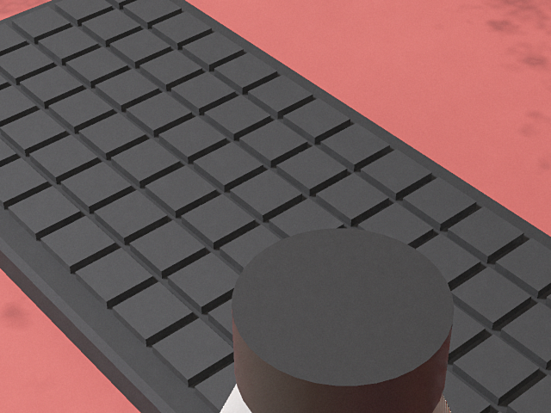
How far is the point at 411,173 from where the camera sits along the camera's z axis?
37.2cm

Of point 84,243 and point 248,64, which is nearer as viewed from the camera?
point 84,243

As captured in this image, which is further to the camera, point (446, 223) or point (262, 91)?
point (262, 91)

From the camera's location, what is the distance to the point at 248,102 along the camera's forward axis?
40.3 cm

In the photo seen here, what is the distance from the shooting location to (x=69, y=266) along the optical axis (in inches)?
13.43

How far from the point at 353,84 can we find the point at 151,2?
0.085 meters

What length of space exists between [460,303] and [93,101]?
150 mm

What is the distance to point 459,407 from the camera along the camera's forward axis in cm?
30.0

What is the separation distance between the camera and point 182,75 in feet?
1.364

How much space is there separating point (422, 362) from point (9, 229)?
0.231 meters

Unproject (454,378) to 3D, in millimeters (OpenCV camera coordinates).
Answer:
(47, 45, 307)

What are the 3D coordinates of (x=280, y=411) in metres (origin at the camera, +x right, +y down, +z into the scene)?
(0.001, 0.027, 0.155)

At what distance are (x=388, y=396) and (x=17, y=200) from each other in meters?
0.238

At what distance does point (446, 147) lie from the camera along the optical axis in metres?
0.410

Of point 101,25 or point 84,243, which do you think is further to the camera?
point 101,25

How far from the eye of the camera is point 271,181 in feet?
1.213

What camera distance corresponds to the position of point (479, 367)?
31.0 centimetres
